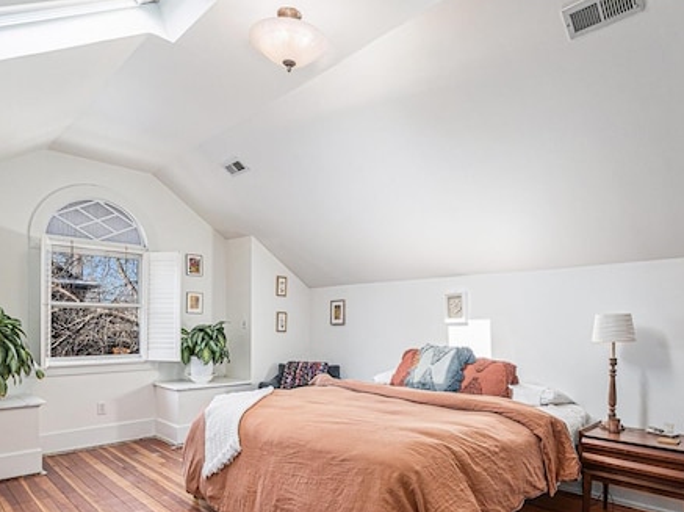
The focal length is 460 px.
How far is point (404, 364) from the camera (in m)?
4.010
